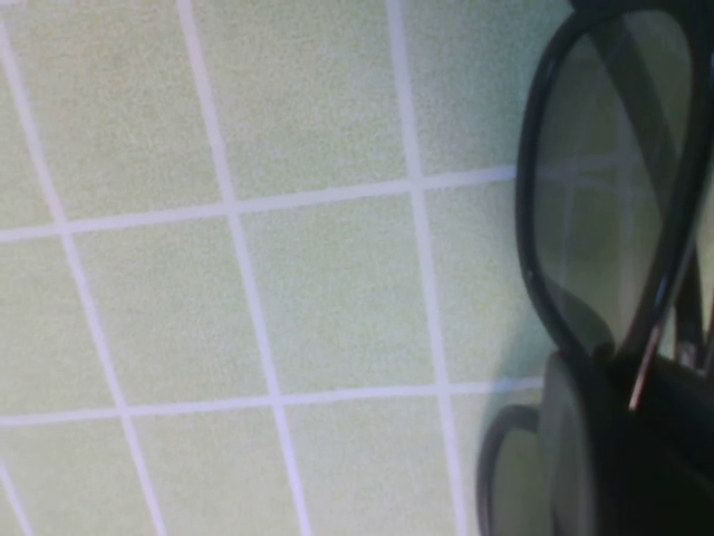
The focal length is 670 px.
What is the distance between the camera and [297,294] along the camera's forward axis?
0.508 ft

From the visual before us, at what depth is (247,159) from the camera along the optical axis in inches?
5.69

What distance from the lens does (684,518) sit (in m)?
0.061

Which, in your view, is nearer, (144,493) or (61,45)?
(61,45)

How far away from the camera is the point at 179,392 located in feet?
0.554

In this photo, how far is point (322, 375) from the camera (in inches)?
6.36

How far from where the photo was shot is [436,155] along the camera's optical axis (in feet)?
0.456

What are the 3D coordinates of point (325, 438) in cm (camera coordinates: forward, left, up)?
(16.8, 0.7, -3.9)

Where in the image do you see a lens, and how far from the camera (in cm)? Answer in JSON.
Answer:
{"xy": [591, 201], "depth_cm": 13.6}

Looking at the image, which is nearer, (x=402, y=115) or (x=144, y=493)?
(x=402, y=115)

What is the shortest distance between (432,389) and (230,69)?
0.274 feet

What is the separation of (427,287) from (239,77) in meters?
0.060

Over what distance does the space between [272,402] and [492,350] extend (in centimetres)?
5.5

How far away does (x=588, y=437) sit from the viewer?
0.084m

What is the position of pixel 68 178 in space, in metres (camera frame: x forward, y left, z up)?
(0.152, 0.064, 0.023)

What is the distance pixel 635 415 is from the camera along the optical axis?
0.296 feet

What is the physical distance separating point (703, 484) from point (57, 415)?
6.15 inches
